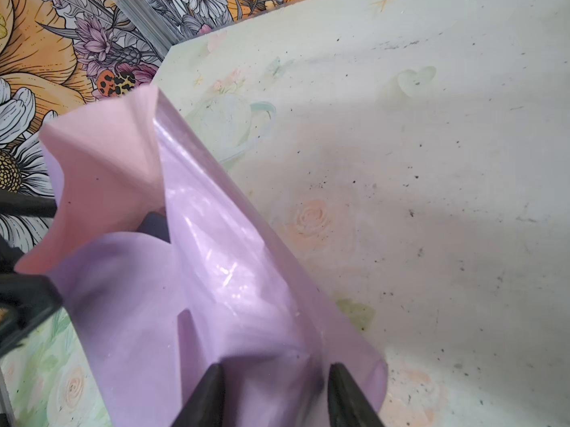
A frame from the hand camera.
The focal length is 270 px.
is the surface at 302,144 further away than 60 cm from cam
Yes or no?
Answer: no
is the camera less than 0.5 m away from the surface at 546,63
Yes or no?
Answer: yes
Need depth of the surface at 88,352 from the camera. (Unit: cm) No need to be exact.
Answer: about 12 cm
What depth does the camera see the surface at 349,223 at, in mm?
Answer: about 240 mm
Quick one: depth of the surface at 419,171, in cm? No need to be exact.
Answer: about 23 cm
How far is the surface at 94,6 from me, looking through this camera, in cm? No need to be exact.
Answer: about 58 cm
